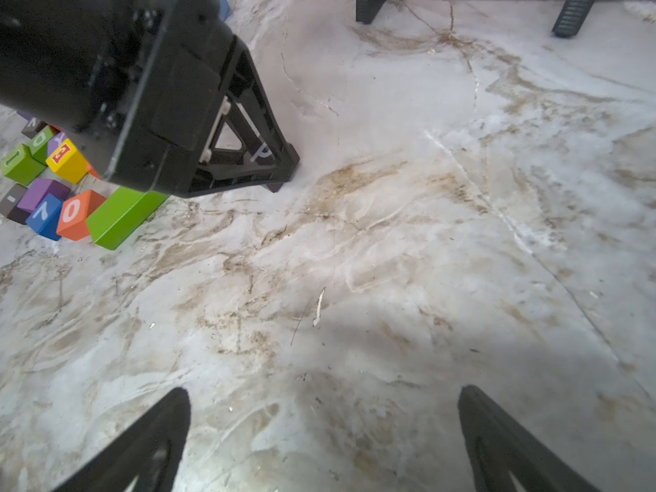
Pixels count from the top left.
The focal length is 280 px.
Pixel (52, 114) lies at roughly 94 mm from the camera.
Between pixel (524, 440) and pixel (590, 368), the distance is 63 mm.
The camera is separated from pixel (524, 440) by 70 mm.
